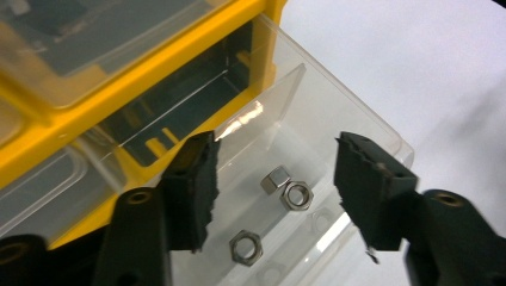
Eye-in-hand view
The estimated width of the small hexagonal steel nut at pixel x=300, y=187 is 2.3 centimetres.
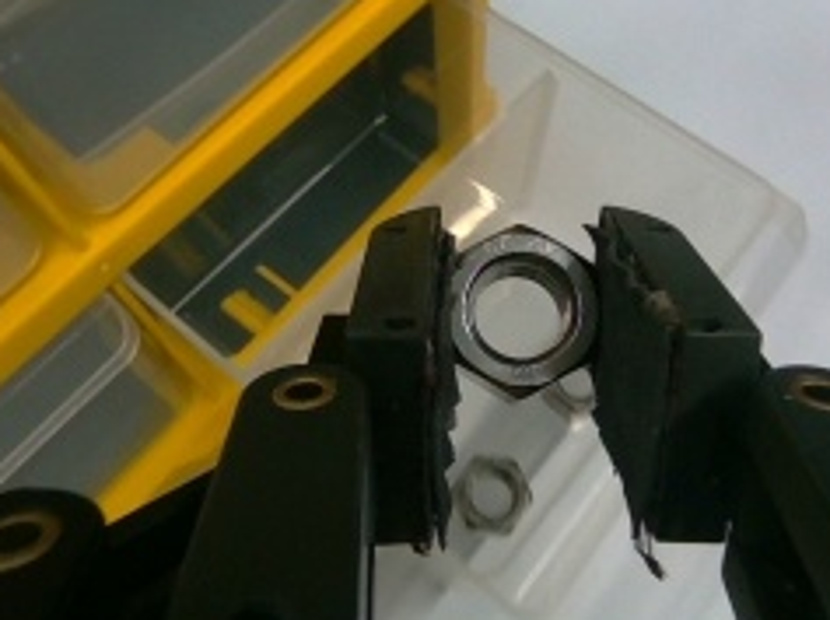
The estimated width of the small steel hex nut at pixel x=523, y=257 is 1.8 centimetres.
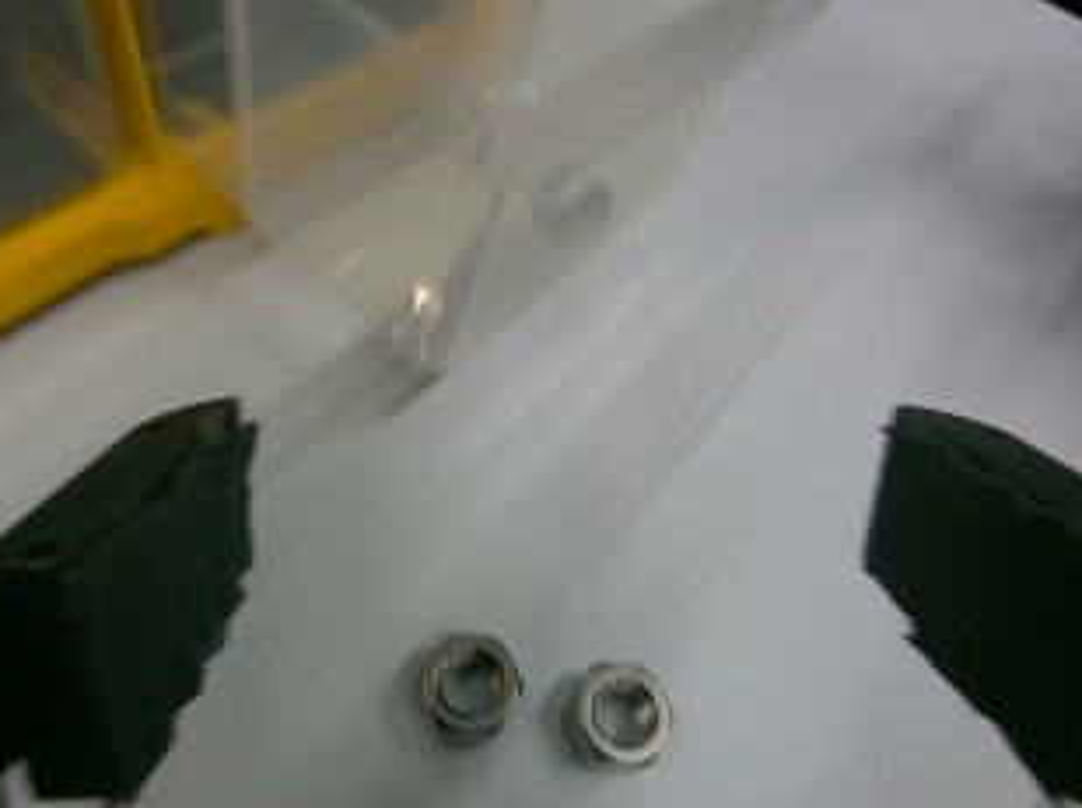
The estimated width of the nut at pixel x=621, y=718 is 2.1 centimetres.
